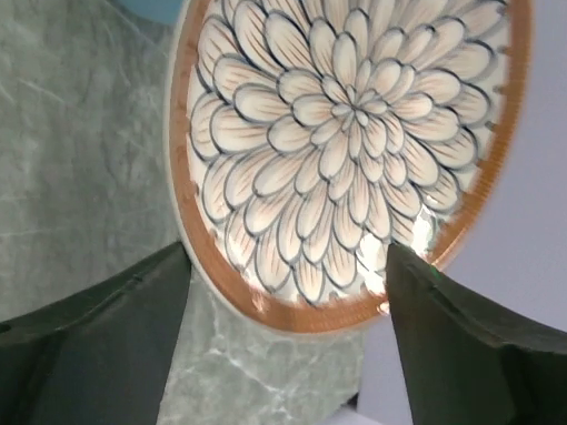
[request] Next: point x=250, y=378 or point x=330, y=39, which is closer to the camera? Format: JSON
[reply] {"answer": "point x=330, y=39"}
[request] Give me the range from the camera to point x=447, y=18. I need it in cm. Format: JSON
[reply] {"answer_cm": 20.7}
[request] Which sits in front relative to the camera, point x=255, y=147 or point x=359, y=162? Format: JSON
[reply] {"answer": "point x=255, y=147"}
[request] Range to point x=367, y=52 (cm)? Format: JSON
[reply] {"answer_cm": 19.6}
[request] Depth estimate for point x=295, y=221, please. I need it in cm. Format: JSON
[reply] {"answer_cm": 20.3}
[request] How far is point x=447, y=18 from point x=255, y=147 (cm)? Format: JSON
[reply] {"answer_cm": 11.9}
